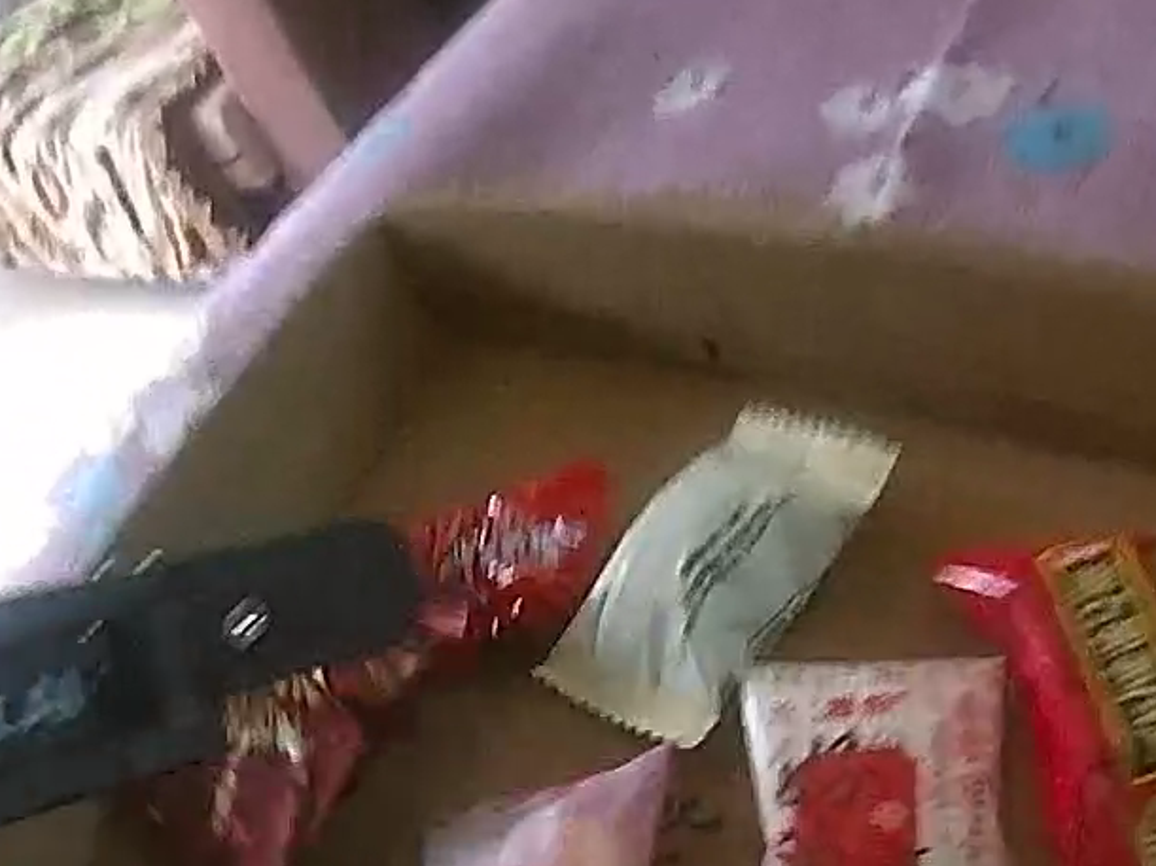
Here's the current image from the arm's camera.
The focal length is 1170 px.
1. Toward the white pillow pack in the image: is the white-and-red packet moved up or down?
up
2. which direction does the white pillow pack need to be dragged to reach the red bar wrapper, right or left?
right
3. Imagine someone sliding the white-and-red packet over to the red bar wrapper. Right or left, in the image?
right
4. In terms of width, is the white pillow pack larger than 0.05 m?
No.
5. in the photo, does the red bar wrapper have to go down or up to get to the white pillow pack?
up
